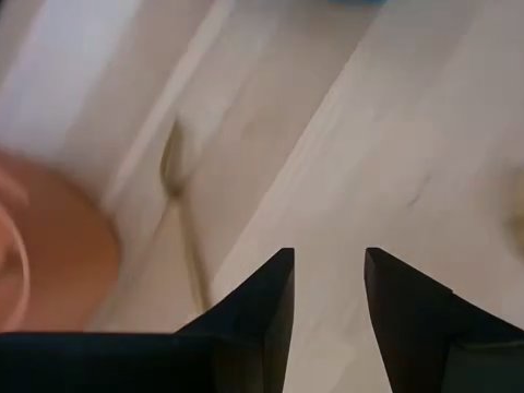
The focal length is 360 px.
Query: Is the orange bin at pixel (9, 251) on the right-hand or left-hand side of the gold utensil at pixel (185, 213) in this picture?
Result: left
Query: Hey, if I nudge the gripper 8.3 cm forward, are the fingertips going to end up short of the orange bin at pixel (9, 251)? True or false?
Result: true
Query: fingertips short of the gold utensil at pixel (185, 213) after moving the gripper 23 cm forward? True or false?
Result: false
